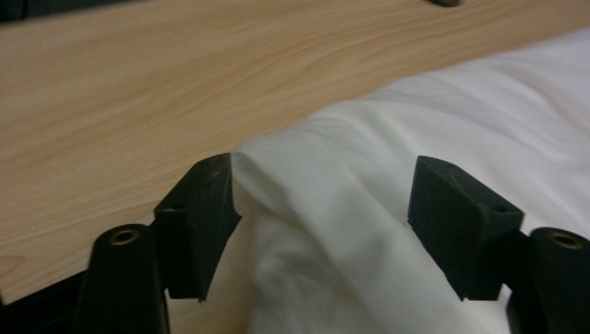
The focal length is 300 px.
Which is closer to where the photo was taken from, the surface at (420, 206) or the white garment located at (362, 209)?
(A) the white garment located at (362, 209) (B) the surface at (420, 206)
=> B
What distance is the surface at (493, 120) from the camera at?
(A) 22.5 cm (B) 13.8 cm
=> A
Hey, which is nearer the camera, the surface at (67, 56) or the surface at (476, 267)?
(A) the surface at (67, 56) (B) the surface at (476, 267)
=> B
